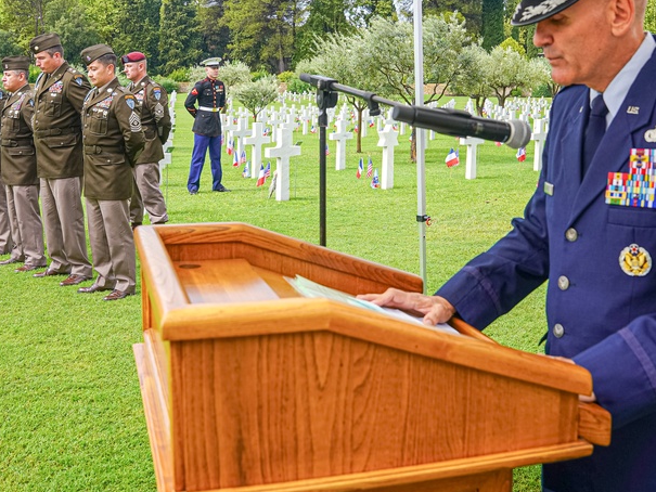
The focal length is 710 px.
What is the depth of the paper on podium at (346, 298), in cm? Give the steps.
Edge pixels: (286, 277), (457, 334)
Real size across the line of sight ~ 35.4 cm
Size in the image = sqrt((457 - 286)**2 + (334 - 277)**2) = 180 px
Distance from the camera = focal length * real size / size in the image = 710 * 35.4 / 180 = 139.6 cm
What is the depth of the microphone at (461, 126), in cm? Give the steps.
Edge pixels: (391, 113), (530, 137)
Real size across the line of sight ~ 28.8 cm
Size in the image = sqrt((530 - 391)**2 + (137 - 113)**2) = 141 px
Distance from the camera = focal length * real size / size in the image = 710 * 28.8 / 141 = 145.0 cm
